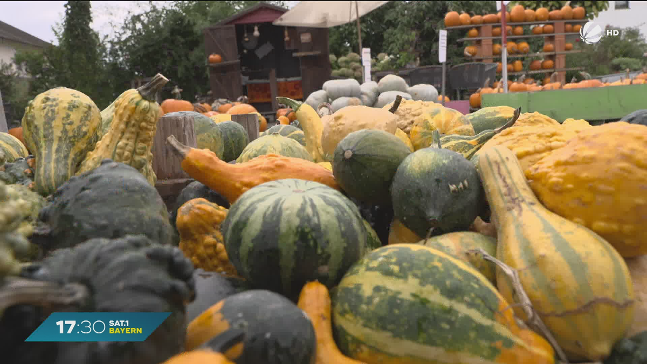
[request] Checking: how far is the green round squash at column 421, row 311 from the orange warty gourd at column 245, row 170?
[reply] The actual distance between the green round squash at column 421, row 311 and the orange warty gourd at column 245, row 170 is close to 21.0 centimeters.
[request] In terms of distance to the camera, which is greater: the orange warty gourd at column 245, row 170 or the yellow crookneck gourd at column 556, row 264?
[reply] Of the orange warty gourd at column 245, row 170 and the yellow crookneck gourd at column 556, row 264, the one farther from the camera is the orange warty gourd.
[request] Is the spot at pixel column 155, row 265 further away from the camera than the dark green squash at column 292, row 235?
[reply] No.
[request] Say the depth of the spot at pixel column 416, row 272.
[reply] From where the picture was taken, the spot at pixel column 416, row 272 is about 36.4 centimeters away.
[request] Find the distance between the green round squash at column 421, row 311 and the camera.
[reply] The estimated depth of the green round squash at column 421, row 311 from the camera is 34.7 centimeters.
[request] What's the camera's distance to the spot at pixel column 413, row 301?
[reply] The camera is separated from the spot at pixel column 413, row 301 by 35.1 centimeters.
